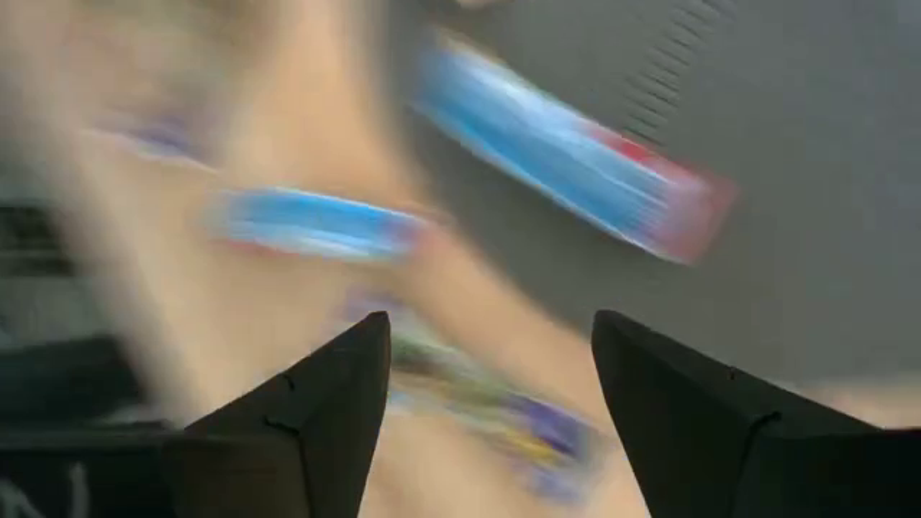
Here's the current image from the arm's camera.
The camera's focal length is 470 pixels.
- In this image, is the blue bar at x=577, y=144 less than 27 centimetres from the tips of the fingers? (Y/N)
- Y.
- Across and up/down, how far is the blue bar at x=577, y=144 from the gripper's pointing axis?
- Right: 3.9 centimetres, up: 3.1 centimetres.
